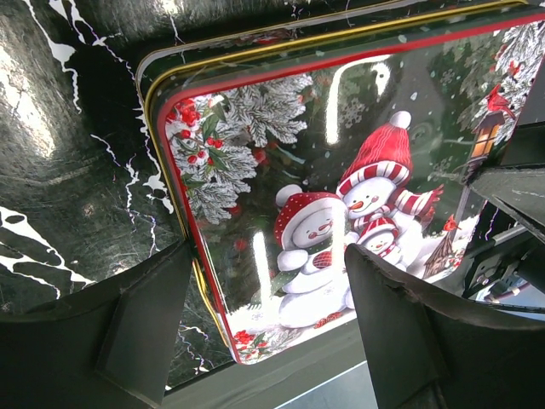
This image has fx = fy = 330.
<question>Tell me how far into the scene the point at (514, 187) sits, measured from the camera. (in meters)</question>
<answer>0.171m</answer>
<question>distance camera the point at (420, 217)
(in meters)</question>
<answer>0.177m</answer>
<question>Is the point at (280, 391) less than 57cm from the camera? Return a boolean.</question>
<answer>True</answer>
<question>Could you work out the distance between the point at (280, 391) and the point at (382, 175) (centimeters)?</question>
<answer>31.0cm</answer>
